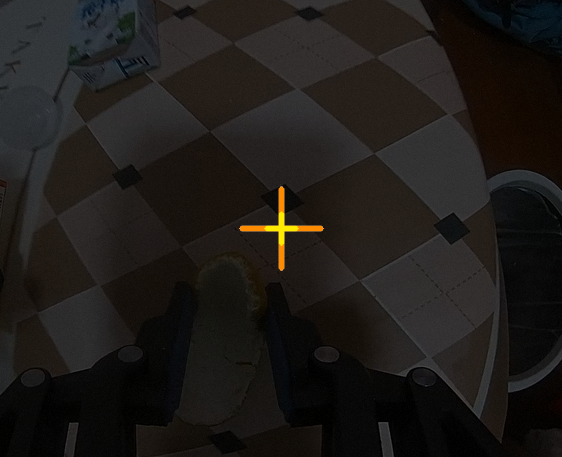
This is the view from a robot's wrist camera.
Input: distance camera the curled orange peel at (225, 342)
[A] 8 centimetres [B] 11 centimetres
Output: [B]
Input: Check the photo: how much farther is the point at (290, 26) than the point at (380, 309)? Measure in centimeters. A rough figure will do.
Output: 3 centimetres
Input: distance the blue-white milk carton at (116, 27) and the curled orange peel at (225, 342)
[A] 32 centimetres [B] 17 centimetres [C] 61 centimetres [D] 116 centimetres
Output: [B]
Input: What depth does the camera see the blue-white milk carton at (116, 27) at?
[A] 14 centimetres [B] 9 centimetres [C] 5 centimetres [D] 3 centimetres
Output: [A]
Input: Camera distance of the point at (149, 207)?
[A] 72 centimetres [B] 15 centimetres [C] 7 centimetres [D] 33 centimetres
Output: [B]
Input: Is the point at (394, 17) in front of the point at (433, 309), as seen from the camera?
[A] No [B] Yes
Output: [A]
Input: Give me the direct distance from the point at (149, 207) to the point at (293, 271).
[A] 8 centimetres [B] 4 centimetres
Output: [A]
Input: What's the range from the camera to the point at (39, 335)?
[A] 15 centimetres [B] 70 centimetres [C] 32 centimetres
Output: [A]
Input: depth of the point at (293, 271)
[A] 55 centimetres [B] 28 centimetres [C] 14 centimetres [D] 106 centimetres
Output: [C]
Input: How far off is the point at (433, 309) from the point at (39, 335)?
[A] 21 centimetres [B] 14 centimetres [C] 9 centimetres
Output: [A]
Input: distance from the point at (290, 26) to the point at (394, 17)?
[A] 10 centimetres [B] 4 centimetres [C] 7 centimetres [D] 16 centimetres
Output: [C]
